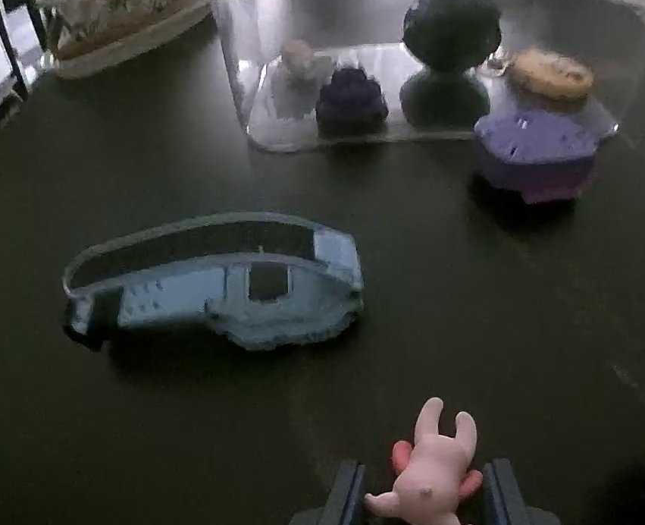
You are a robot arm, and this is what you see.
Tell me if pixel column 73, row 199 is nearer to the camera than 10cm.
no

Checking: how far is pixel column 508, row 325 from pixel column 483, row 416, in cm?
~3.8cm

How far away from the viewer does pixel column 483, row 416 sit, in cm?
~13.8cm

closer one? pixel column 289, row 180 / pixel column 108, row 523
pixel column 108, row 523

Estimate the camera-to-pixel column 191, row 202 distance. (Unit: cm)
~22.8cm

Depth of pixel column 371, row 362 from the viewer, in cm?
~15.7cm

